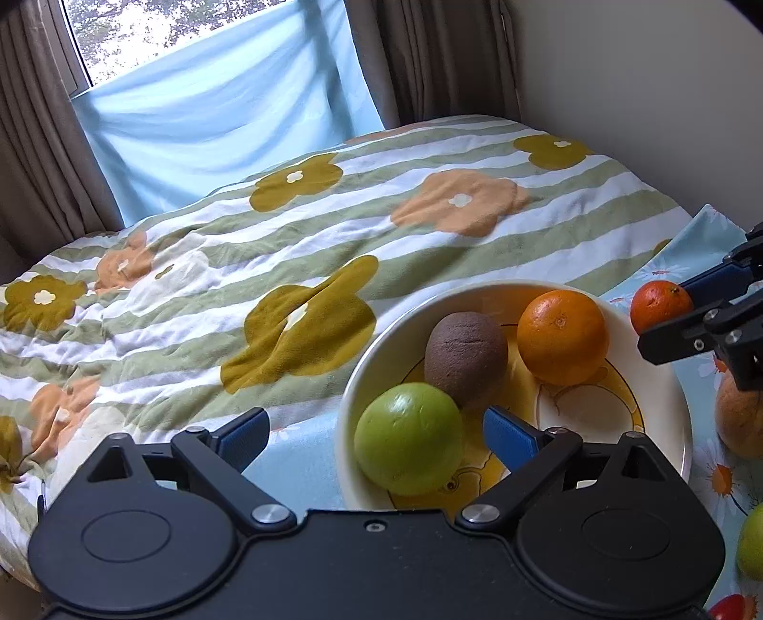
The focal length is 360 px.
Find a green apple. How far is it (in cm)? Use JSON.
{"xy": [409, 433], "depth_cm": 15.5}
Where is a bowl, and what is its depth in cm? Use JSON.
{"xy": [629, 395], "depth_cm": 17.6}
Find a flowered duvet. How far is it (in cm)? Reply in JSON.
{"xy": [244, 298], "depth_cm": 63.1}
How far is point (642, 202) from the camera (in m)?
0.520
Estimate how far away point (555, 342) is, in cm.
17.5
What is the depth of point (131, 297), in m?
0.735
